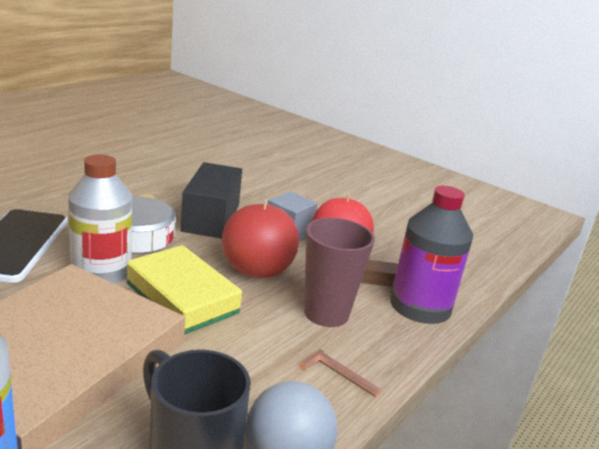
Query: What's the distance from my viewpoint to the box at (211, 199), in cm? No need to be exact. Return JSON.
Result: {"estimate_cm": 76}
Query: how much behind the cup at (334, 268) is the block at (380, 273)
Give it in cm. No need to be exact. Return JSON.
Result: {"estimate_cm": 12}
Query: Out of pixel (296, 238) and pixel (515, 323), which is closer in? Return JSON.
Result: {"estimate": "pixel (296, 238)"}
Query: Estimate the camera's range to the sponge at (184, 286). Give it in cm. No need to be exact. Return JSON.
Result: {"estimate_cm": 63}
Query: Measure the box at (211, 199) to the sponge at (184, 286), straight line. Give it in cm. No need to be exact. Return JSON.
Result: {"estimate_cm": 16}
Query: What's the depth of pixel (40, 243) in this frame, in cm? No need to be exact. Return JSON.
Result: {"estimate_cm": 70}
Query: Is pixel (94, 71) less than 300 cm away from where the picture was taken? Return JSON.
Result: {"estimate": true}
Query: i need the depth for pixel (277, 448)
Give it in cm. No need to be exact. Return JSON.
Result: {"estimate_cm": 44}
